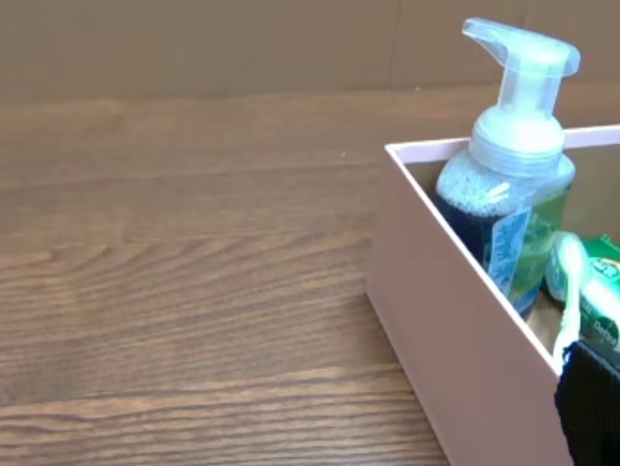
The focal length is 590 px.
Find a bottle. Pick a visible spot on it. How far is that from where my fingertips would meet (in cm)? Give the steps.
Where the fingertips would meet: pixel (272, 360), depth ~ 9.5 cm
Bottle: pixel (504, 179), depth ~ 27.7 cm
Ahead = object depth - fingertip depth = 27.7 - 9.5 = 18.2 cm
Right of the fingertips ~ 10.9 cm
Down from the fingertips ~ -2.2 cm
Straight-line distance = sqrt(ahead**2 + right**2 + down**2) = sqrt(18.2**2 + 10.9**2 + (-2.2)**2) = 21.3 cm
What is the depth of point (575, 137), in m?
0.336
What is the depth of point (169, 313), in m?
0.343
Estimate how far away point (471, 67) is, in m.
0.654
